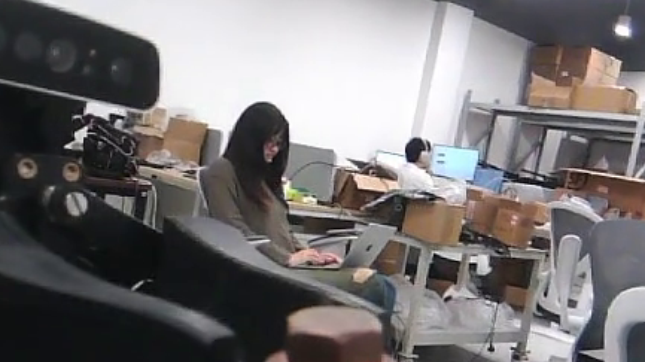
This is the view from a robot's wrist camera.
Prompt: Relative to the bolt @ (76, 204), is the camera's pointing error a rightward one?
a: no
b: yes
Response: b

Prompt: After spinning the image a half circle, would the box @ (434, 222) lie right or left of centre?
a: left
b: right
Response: a

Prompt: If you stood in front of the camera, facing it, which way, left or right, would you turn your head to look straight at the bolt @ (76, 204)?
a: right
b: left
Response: a

